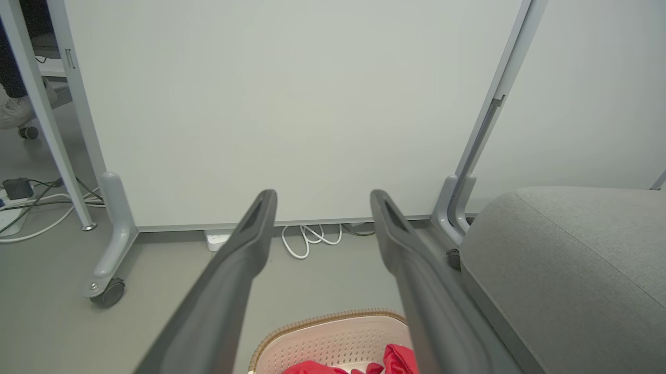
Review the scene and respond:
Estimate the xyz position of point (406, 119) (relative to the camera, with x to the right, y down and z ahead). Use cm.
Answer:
(20.0, -16.0, 68.4)

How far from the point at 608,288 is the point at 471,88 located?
1.716 ft

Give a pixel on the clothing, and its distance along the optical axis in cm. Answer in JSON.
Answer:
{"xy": [397, 361], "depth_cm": 39.9}

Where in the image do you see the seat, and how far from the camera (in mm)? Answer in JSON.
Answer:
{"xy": [572, 259], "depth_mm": 414}

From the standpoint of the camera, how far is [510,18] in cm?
60.5

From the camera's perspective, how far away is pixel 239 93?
0.562 meters

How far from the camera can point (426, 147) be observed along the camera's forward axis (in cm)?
74.5

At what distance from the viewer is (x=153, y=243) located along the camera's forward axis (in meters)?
0.727

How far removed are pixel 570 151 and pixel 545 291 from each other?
713 millimetres

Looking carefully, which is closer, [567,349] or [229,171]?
[567,349]

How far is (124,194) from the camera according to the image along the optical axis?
24.23 inches

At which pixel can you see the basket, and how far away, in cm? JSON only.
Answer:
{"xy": [333, 332], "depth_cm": 45.7}

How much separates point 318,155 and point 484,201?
2.151 feet

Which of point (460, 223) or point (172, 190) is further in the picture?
point (460, 223)

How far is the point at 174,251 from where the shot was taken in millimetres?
714

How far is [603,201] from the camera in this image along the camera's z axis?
0.506 meters

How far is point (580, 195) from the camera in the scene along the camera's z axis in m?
0.534

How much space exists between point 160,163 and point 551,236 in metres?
0.839

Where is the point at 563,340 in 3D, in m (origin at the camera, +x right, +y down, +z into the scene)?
(0.388, 0.271, 0.402)

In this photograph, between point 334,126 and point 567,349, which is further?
point 334,126
